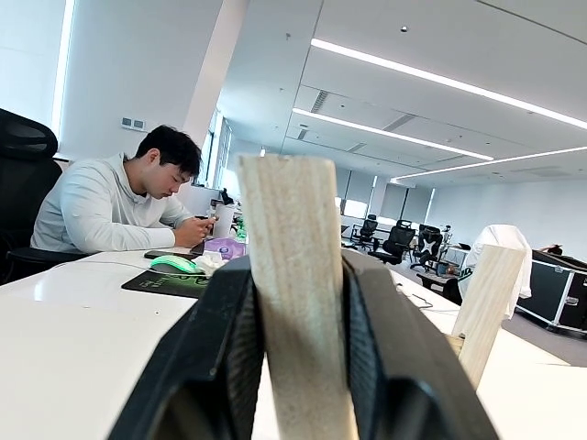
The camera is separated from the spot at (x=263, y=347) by 78 mm.
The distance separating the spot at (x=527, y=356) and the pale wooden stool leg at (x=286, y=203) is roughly 737 mm.
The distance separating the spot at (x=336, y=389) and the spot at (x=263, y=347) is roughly 23 mm.
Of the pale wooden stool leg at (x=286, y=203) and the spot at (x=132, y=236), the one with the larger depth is the spot at (x=132, y=236).
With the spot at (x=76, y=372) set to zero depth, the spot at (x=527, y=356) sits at 267 mm.
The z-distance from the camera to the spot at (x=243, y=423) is 61 mm.
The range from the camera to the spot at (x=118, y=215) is 997 mm.
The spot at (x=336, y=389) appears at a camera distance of 77 mm.
